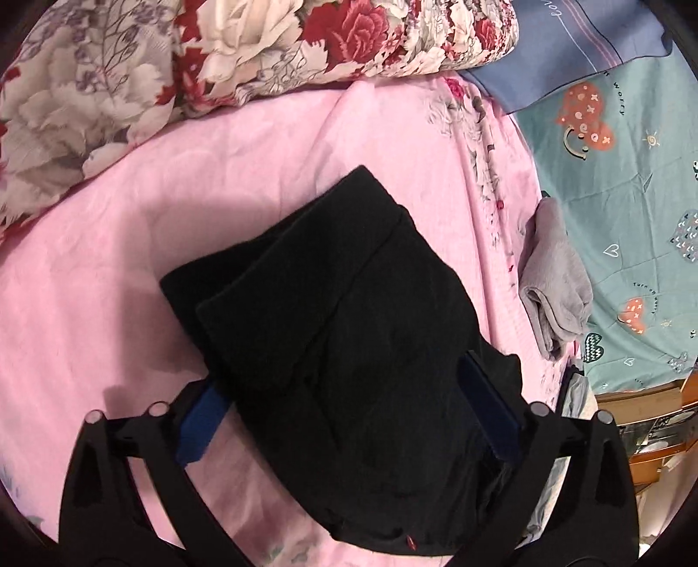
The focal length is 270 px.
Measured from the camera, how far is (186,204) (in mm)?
106

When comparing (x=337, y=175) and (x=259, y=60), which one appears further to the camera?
(x=337, y=175)

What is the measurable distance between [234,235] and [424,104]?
0.892ft

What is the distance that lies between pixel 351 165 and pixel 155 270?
0.469 ft

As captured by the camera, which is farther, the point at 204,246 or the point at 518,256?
the point at 518,256

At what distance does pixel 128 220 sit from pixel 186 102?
6.0 cm

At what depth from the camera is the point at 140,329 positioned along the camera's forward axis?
84mm

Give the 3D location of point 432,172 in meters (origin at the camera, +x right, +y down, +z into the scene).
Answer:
(0.084, -0.106, 0.244)

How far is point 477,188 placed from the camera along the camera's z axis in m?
0.30

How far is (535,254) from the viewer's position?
338 millimetres

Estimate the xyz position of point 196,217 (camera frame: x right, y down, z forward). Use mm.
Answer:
(-71, -28, 108)

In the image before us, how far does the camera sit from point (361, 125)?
19.1 cm

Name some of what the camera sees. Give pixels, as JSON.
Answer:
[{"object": "folded black pants", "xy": [340, 331]}]

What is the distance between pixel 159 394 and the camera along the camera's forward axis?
82 mm

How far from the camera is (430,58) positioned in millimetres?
195

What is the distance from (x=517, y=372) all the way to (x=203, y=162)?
35.9 centimetres

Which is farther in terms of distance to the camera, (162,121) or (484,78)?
(484,78)

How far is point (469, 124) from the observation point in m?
0.32
